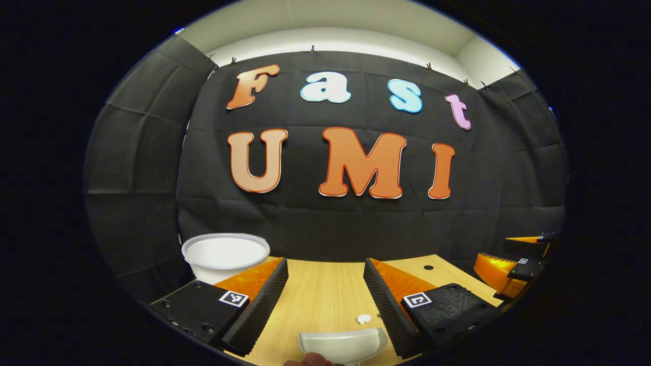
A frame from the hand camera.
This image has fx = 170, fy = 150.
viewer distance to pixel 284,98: 26.3 in
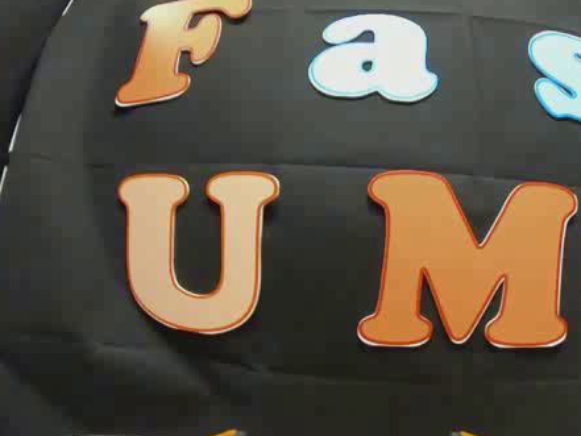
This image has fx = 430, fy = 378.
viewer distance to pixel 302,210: 27.4 in
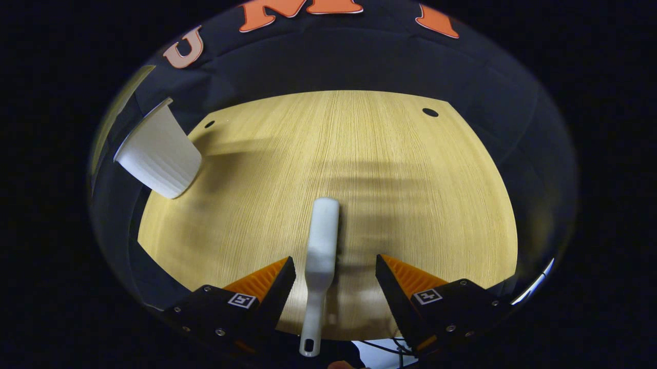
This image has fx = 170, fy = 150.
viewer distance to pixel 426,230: 8.4 in
